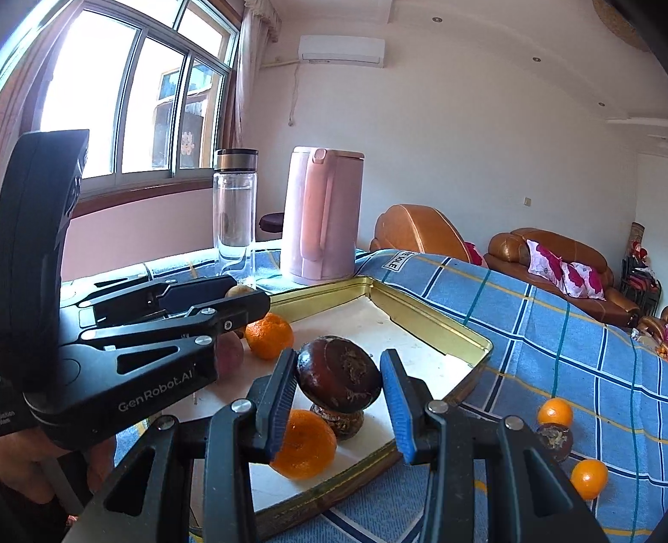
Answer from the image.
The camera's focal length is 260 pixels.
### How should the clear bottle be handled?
Grip it gently around the middle and keep it upright so it doesn't tip or break.

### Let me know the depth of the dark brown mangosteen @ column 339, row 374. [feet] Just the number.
0.3

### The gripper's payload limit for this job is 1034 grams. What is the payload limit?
1034 grams

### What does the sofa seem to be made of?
Brown leather or something like it

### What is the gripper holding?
It is holding a shiny, dark brown, rounded object between its blue-padded jaws.

